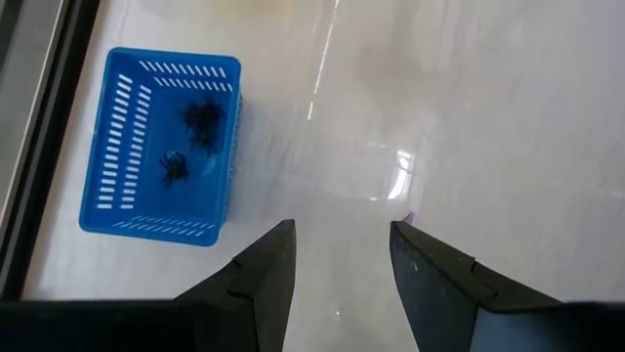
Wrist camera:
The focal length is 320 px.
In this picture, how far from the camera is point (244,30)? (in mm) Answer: about 318 mm
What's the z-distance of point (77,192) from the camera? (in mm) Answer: about 311 mm
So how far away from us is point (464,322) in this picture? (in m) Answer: about 0.06 m
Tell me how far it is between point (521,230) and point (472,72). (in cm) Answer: about 16 cm
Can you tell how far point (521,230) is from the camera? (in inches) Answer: about 11 in
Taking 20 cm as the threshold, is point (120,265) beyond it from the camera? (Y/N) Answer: Y
